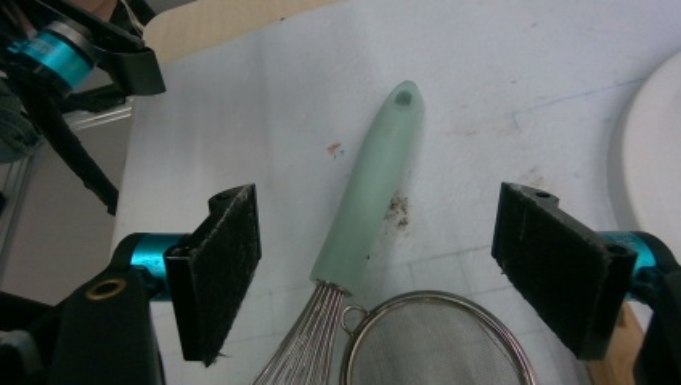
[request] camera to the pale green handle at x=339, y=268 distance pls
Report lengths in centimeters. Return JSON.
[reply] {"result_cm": 15}
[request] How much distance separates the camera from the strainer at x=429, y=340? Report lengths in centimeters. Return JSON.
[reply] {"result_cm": 15}
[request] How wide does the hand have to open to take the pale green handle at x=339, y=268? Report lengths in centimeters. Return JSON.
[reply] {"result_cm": 2}
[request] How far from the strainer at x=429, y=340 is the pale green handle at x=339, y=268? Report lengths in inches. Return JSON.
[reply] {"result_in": 2}
